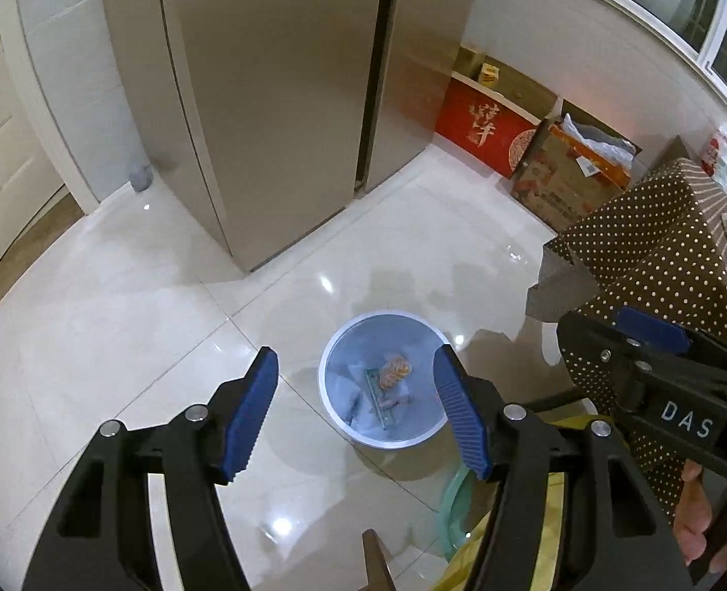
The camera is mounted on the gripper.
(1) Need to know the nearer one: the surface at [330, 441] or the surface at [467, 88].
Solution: The surface at [330, 441], it seems.
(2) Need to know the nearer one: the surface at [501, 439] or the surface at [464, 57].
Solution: The surface at [501, 439], it seems.
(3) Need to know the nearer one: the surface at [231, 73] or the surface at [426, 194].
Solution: The surface at [231, 73], it seems.
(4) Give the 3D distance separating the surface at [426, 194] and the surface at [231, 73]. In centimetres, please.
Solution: The distance is about 83.9 cm.
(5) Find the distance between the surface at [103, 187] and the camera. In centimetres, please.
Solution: Estimated at 85.3 cm.
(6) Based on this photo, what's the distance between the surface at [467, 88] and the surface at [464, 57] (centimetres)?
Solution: Estimated: 13.7 cm.
